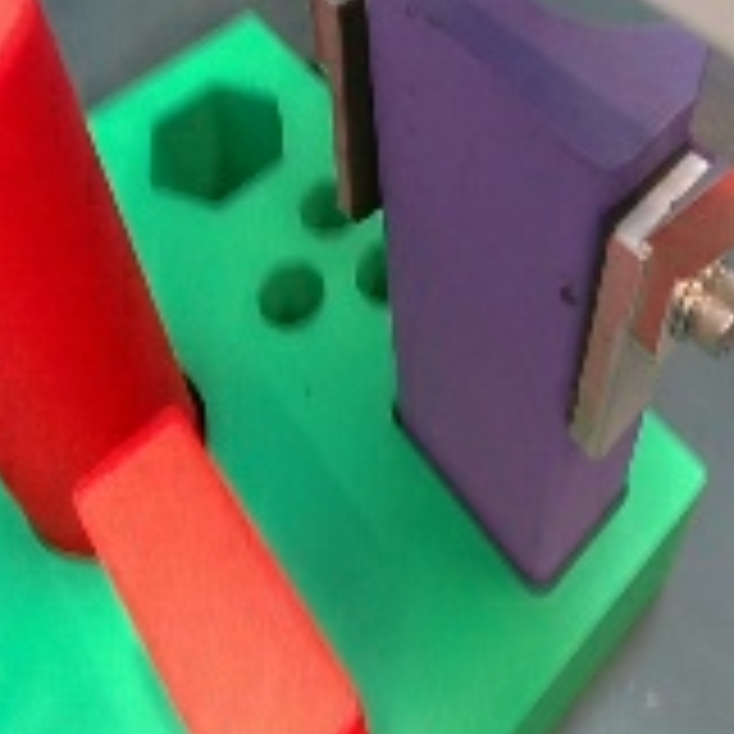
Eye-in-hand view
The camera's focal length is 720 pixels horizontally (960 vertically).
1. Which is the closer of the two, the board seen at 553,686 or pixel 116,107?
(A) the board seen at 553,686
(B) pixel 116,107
(A)
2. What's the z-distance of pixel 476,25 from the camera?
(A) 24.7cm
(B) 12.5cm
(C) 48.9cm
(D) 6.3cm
(B)
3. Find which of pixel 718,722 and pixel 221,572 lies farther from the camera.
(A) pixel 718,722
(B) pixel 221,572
(A)
